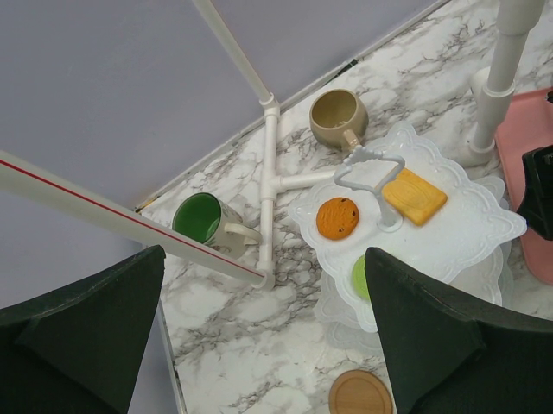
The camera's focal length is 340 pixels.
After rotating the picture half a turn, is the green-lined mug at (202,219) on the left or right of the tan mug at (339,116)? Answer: right
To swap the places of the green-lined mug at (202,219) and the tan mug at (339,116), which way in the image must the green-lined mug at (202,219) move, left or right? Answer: right
